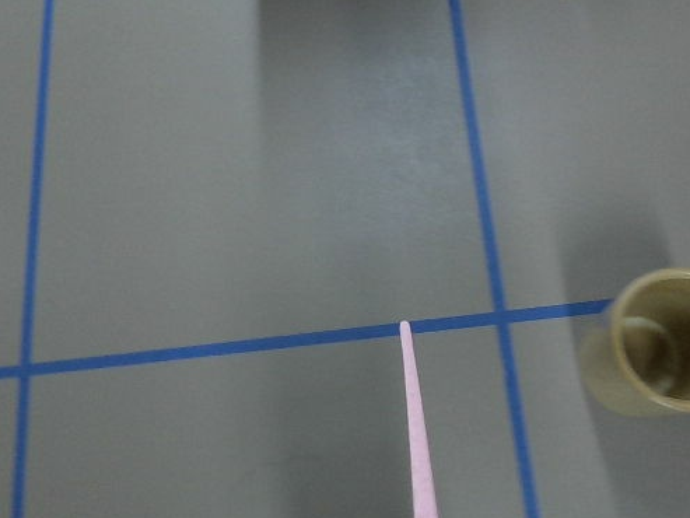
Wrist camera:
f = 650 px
- the point at (612, 69) z distance from camera: 53.8cm
- the point at (393, 513)-the point at (312, 144) closer to camera: the point at (393, 513)
- viewer distance to the point at (396, 405): 50.3cm
- the point at (581, 277)–the point at (612, 69) distance: 18.6cm
- distance the point at (312, 144) to the point at (396, 405): 23.4cm
- estimated depth of the point at (6, 181): 61.4cm
